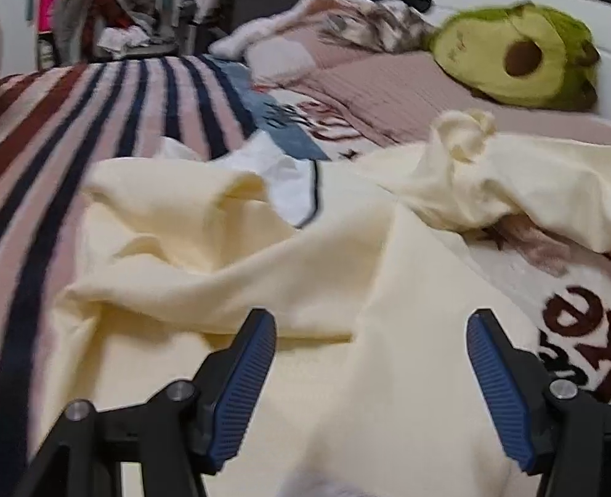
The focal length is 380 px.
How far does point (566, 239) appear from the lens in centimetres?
30.9

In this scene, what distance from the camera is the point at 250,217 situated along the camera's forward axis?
261mm

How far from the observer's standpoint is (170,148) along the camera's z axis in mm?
369

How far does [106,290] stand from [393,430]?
0.590 ft

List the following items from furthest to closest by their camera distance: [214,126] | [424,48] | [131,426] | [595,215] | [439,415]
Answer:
[424,48] → [214,126] → [595,215] → [439,415] → [131,426]

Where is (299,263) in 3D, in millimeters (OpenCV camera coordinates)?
(-4, 9, 233)

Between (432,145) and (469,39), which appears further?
(469,39)

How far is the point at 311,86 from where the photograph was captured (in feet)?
2.573

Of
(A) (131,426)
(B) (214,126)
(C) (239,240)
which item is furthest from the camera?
(B) (214,126)

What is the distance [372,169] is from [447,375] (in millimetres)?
261

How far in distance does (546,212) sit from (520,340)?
6.44 inches

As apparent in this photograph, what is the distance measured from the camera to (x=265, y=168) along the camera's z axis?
1.359 feet

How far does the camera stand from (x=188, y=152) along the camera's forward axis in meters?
0.378

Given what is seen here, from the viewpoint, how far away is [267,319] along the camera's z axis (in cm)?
11.9

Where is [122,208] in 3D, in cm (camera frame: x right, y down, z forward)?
(-15.1, -2.9, 28.2)

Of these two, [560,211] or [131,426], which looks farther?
[560,211]

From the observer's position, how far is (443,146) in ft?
1.152

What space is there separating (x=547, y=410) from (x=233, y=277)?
17.8 centimetres

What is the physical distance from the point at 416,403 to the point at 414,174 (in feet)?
0.790

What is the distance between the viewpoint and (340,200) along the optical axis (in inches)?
14.28

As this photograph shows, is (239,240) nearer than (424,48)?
Yes

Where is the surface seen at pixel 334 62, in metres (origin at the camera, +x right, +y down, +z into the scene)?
(0.057, -0.434, 0.810)

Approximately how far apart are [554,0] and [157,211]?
899mm
